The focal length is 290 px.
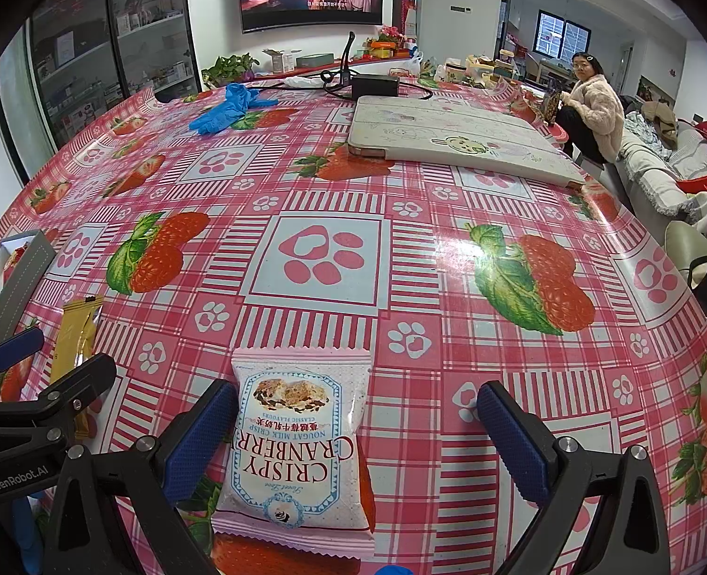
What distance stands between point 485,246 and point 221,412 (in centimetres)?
16.4

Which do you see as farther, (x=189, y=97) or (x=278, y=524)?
(x=189, y=97)

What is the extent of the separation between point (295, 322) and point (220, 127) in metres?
0.308

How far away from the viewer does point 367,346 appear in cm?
12.5

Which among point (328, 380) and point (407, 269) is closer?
point (328, 380)

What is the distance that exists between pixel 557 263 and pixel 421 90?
1.343 ft

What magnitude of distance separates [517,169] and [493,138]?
6.4 cm

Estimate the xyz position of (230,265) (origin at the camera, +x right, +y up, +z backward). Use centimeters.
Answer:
(-7.0, 1.3, -15.5)

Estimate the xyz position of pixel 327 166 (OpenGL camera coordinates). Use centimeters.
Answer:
(-2.1, 9.9, -22.2)

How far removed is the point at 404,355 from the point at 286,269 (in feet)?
0.249

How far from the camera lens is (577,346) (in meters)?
0.119

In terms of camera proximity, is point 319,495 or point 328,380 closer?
point 319,495

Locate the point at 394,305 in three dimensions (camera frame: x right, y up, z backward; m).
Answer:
(0.020, -0.009, -0.138)

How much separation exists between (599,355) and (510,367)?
63 millimetres

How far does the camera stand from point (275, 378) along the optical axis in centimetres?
10.2

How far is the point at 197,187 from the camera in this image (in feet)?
0.707

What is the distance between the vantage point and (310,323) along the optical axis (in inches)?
5.21

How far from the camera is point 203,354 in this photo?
121mm

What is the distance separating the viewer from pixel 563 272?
0.151 m

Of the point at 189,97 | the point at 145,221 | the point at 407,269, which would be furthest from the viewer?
the point at 189,97

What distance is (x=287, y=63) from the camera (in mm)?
1741

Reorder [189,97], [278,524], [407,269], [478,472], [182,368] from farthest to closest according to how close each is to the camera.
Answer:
[189,97] > [407,269] > [182,368] > [478,472] > [278,524]

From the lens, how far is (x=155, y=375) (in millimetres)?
113
